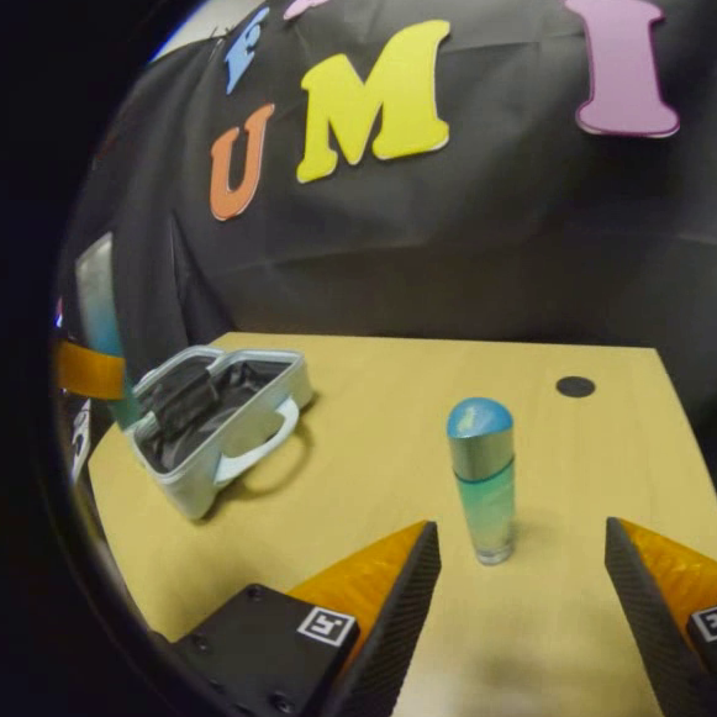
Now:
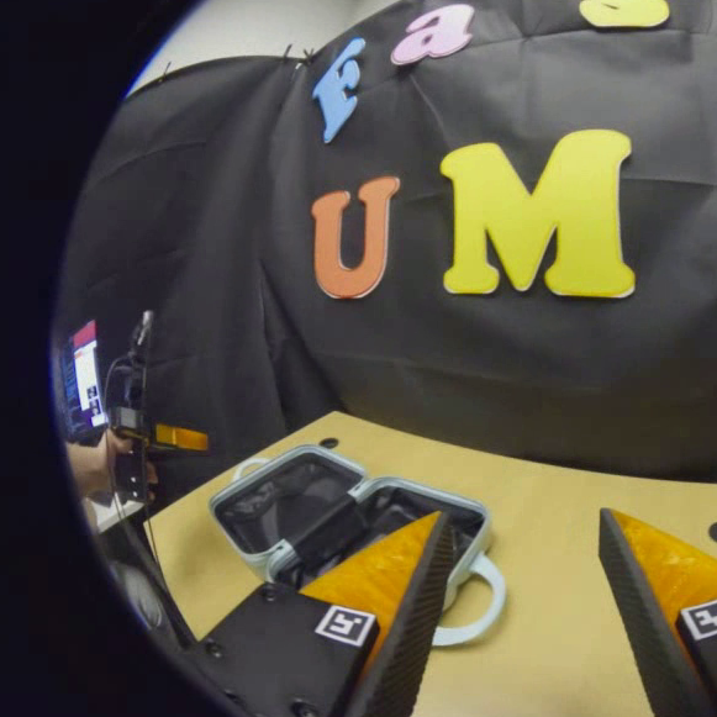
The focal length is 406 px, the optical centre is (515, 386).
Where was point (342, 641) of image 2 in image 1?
on the gripper
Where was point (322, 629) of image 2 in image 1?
on the gripper
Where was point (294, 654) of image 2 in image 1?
on the gripper
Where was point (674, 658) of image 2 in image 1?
on the gripper
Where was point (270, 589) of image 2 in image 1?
on the gripper
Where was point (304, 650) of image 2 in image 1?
on the gripper
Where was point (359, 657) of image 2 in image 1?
on the gripper
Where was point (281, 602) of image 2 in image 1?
on the gripper
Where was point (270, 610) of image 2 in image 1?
on the gripper
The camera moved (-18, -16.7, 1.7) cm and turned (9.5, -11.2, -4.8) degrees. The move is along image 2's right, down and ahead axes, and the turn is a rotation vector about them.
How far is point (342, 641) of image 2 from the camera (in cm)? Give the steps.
Same point in image 1: it moves with the camera, so can't triangulate
Depth ≈ 6.3 cm
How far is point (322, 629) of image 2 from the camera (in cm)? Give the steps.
Same point in image 1: it moves with the camera, so can't triangulate
Depth ≈ 6.5 cm
